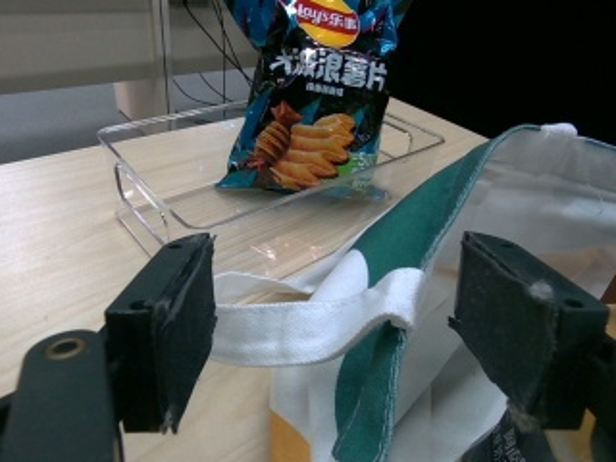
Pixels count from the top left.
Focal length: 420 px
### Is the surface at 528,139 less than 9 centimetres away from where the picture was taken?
no

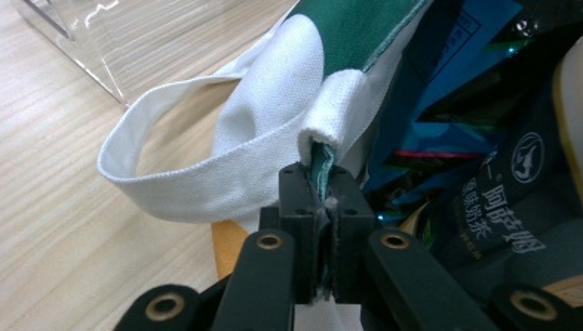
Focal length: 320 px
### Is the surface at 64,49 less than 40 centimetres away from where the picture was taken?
yes

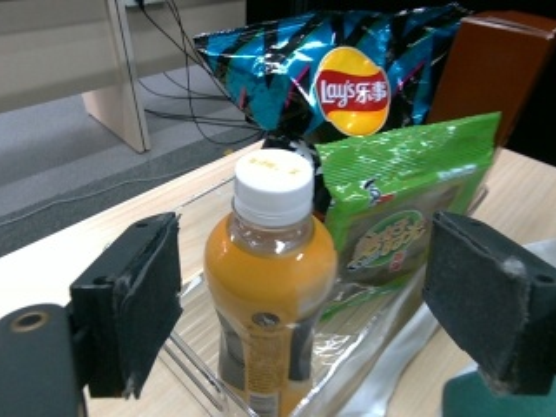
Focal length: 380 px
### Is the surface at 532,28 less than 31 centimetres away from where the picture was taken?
yes

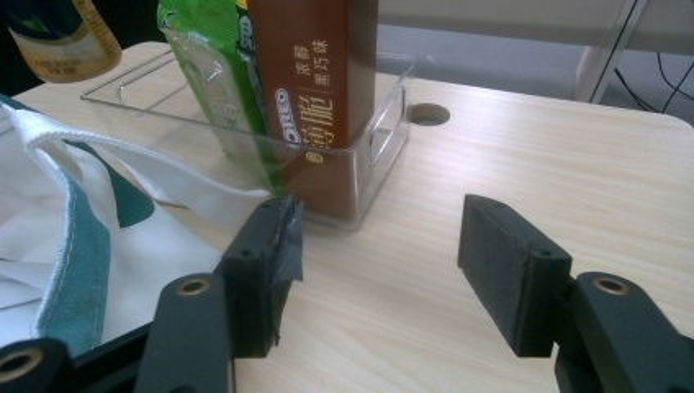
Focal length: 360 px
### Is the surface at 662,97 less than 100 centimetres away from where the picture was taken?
no

